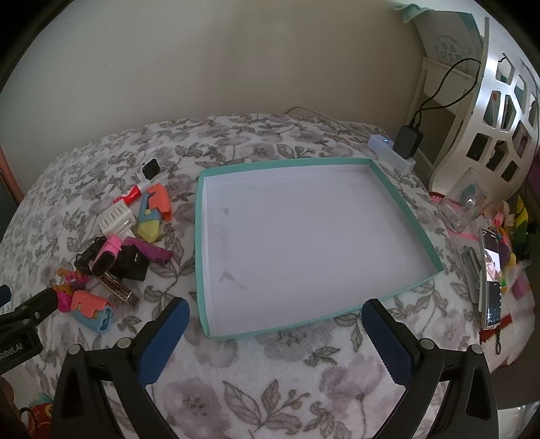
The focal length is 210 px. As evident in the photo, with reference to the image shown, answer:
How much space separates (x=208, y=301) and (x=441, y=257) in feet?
1.112

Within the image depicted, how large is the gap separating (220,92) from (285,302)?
54.8 cm

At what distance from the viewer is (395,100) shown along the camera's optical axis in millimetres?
440

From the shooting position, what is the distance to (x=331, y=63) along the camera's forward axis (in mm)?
386

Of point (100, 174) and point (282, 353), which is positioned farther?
point (100, 174)

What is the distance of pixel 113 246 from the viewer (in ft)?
0.581

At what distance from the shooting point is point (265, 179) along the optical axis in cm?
31.6

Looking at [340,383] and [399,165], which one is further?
[399,165]

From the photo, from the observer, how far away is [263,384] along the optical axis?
0.161 meters

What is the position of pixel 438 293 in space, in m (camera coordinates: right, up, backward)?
(0.229, -0.078, -0.214)

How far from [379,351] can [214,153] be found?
39.1 cm

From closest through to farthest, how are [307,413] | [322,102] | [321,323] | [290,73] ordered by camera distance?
1. [307,413]
2. [321,323]
3. [290,73]
4. [322,102]

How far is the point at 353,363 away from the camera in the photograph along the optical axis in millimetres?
173

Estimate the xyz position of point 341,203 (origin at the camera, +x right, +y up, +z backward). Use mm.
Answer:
(101, 52, -294)

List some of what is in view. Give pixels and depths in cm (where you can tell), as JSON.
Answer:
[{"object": "clear container", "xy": [467, 206]}, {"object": "phone", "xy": [491, 277]}, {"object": "empty teal-rimmed tray", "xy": [199, 236], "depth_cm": 22.5}, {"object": "white cut-out headboard", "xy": [503, 108]}, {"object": "black adapter", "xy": [402, 145], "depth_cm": 33.7}]

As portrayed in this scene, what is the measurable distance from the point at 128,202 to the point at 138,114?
1.368 feet

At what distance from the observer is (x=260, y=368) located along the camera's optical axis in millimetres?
171

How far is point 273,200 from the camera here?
11.46 inches
